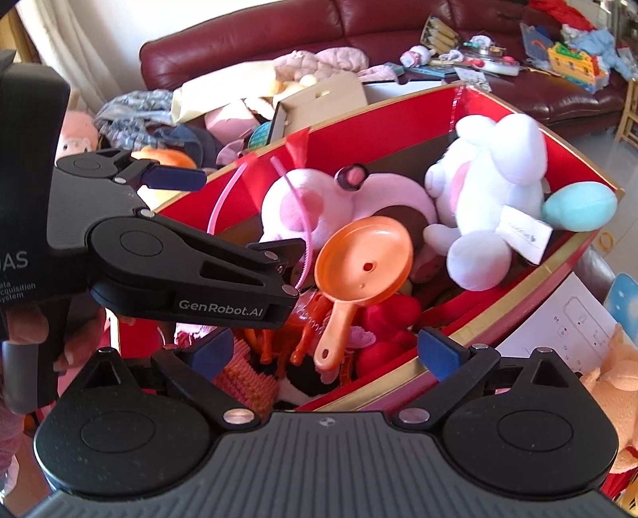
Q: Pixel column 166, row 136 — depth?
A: Roughly 718 millimetres.
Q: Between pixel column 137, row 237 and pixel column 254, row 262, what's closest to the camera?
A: Pixel column 137, row 237.
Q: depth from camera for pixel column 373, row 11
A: Roughly 1080 millimetres.
